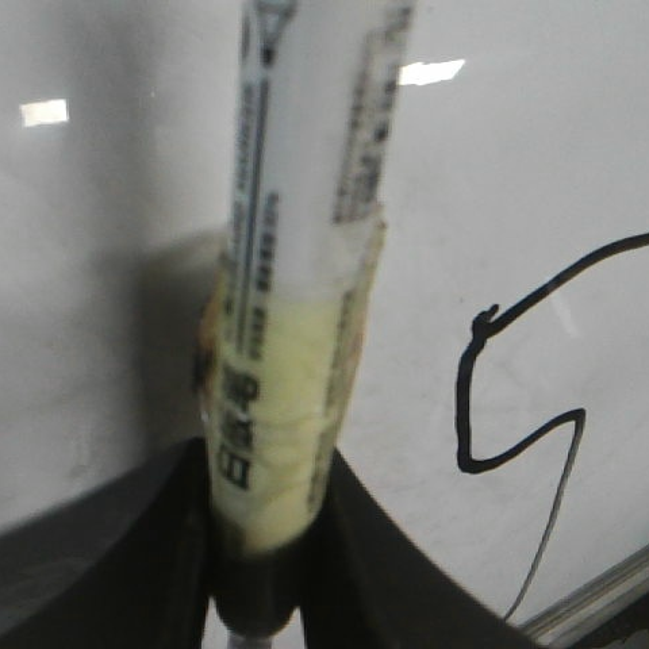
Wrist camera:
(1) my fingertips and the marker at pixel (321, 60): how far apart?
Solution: 3.1 inches
